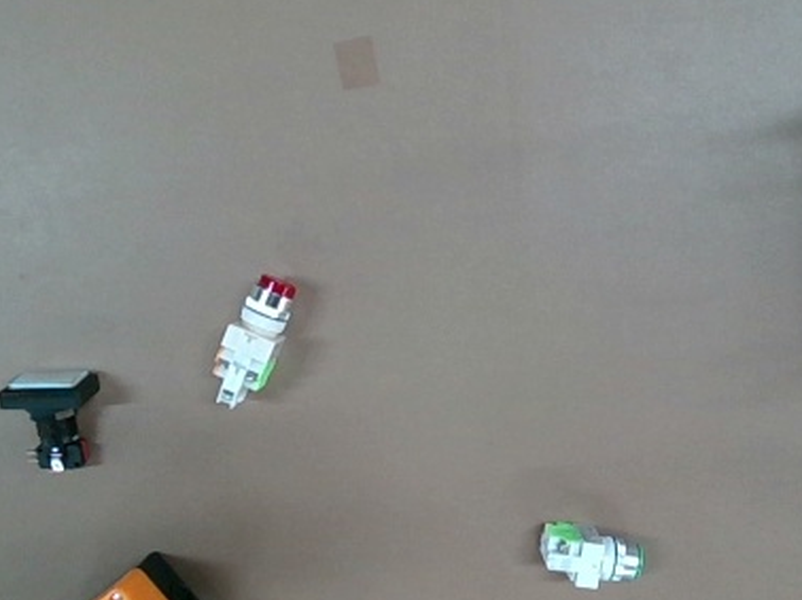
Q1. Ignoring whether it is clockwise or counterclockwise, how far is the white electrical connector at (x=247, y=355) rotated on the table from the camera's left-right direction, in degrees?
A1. 72 deg

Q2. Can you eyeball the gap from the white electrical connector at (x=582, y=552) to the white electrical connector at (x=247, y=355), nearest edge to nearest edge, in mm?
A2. 199 mm

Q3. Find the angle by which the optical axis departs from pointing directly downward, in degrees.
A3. 6 deg

